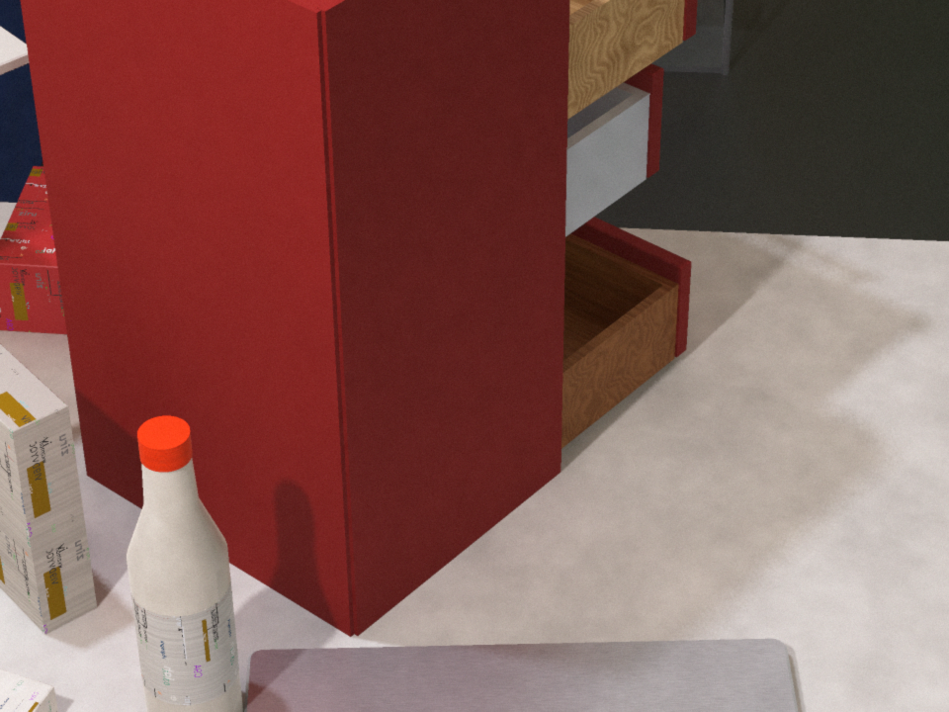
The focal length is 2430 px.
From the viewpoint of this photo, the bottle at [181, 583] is 142 cm away.
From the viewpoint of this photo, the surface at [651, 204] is 307 cm away.
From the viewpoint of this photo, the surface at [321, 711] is 151 cm away.
